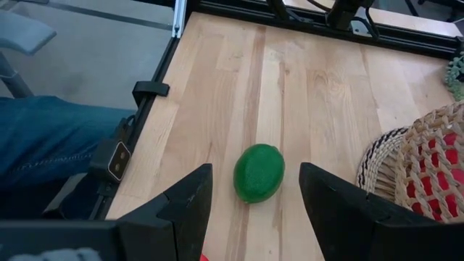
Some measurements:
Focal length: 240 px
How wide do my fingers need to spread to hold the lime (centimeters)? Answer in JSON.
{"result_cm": 6.7}

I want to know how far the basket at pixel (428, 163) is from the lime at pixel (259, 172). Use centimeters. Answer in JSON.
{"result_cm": 18.7}

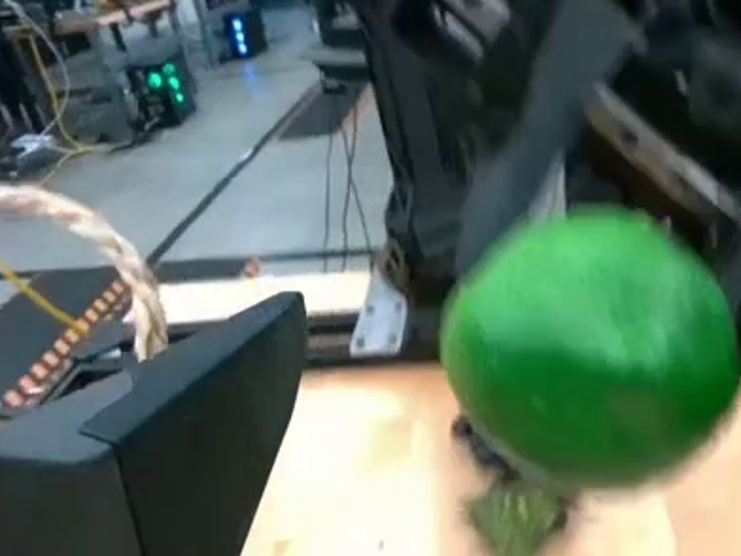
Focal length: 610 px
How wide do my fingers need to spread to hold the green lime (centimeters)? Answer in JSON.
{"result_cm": 4.6}

